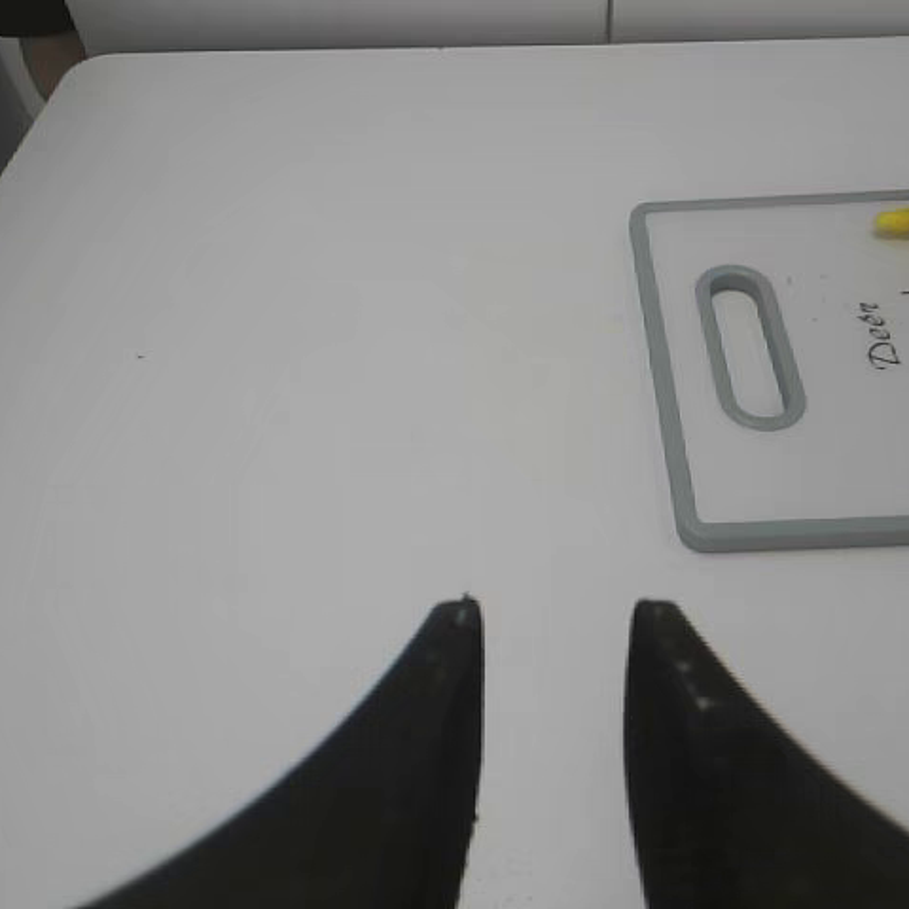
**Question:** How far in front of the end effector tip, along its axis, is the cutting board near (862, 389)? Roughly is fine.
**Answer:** 0.31 m

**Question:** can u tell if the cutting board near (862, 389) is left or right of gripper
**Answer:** right

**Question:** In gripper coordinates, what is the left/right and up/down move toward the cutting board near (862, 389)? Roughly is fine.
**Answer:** 0.15 m to the right, 0.06 m down

